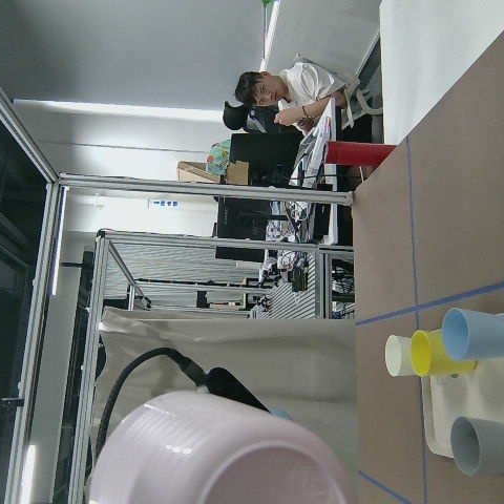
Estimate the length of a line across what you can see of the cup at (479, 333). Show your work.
Physical size ≈ 6.5 cm
Edges: (479, 312), (479, 358)
Apparent size = 358 - 312 = 46 px
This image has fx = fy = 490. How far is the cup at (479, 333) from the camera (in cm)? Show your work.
Depth = focal length · physical size / apparent size = 490 · 6.5 / 46 = 69.2 cm
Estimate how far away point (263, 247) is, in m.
2.11
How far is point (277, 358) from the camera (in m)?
1.96
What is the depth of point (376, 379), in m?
1.23
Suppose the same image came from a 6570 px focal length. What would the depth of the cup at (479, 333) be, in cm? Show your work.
Depth = focal length · physical size / apparent size = 6570 · 6.5 / 46 = 928.4 cm
